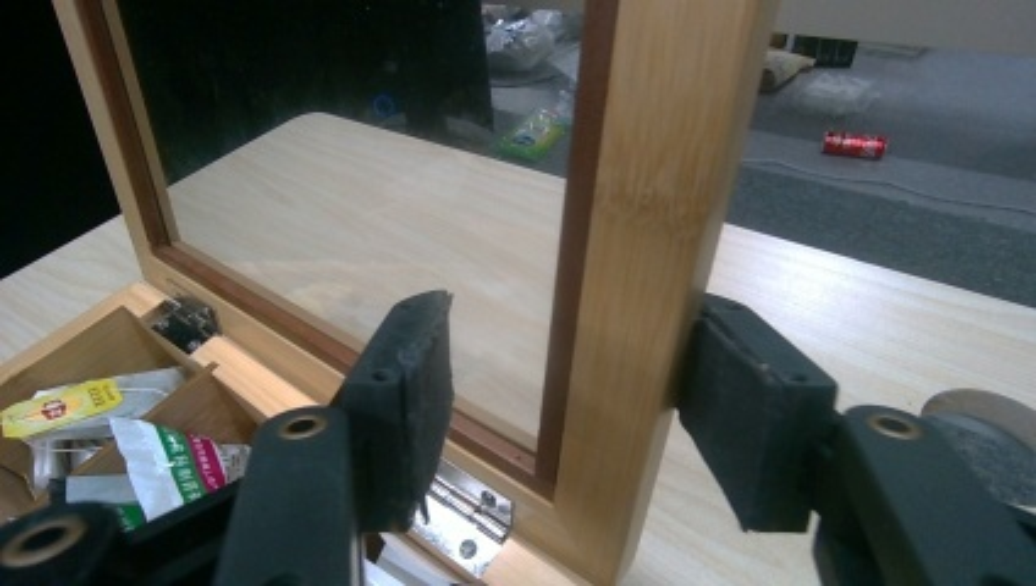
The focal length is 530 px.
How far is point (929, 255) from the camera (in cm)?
111.9
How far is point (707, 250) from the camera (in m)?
0.08
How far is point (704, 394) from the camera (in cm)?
8.2
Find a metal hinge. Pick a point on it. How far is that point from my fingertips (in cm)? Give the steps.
Where the fingertips would meet: at (559, 324), depth ≈ 11.2 cm
Metal hinge: at (465, 528), depth ≈ 13.4 cm
Ahead = object depth − fingertip depth = 13.4 − 11.2 = 2.2 cm
Right of the fingertips ≈ -2.2 cm
Down from the fingertips ≈ 5.3 cm
Distance = √(ahead² + right² + down²) = √(2.2² + (-2.2)² + 5.3²) = 6.1 cm
